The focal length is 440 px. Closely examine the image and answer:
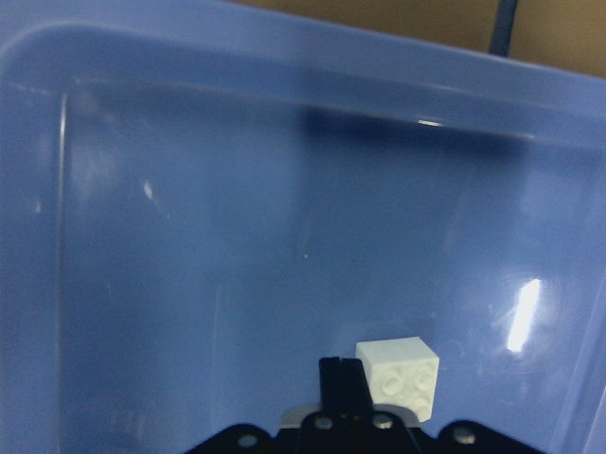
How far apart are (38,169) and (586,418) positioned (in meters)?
0.309

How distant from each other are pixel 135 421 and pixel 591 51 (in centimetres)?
25.8

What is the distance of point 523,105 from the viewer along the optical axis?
0.190 m

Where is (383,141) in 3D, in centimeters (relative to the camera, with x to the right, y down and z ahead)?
(3.2, -3.6, 18.2)

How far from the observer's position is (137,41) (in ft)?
0.434

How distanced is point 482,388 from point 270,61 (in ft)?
0.639

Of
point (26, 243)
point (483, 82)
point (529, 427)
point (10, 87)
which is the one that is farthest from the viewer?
point (529, 427)

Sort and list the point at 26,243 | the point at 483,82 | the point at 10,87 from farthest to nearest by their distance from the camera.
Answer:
the point at 483,82
the point at 26,243
the point at 10,87

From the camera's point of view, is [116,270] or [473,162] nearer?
[116,270]

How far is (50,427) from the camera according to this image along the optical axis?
17.4 centimetres

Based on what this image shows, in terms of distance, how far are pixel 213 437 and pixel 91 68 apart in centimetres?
11.5

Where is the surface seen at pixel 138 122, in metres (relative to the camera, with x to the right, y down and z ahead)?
(-0.059, -0.038, 0.156)

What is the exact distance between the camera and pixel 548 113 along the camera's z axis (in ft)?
0.636

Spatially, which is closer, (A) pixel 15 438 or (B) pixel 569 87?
(A) pixel 15 438

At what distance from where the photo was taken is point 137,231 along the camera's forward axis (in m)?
0.166

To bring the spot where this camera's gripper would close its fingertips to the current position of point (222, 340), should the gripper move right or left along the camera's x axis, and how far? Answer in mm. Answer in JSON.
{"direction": "left", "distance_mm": 47}

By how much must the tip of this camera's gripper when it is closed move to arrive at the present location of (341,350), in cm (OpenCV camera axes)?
(0.4, -0.1, 4.3)

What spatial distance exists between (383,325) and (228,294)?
0.246 ft

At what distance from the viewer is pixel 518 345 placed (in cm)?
23.1

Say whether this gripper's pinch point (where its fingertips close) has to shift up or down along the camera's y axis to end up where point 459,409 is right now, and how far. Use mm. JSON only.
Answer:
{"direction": "down", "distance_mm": 38}

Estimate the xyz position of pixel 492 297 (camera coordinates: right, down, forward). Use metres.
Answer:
(0.093, 0.034, 0.218)

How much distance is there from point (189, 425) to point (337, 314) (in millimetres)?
81

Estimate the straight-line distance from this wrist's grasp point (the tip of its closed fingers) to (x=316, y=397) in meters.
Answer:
0.051

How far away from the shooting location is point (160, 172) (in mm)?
162

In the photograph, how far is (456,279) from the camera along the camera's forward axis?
21.0 cm

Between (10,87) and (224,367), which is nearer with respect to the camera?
(10,87)

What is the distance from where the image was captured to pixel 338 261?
0.626 ft
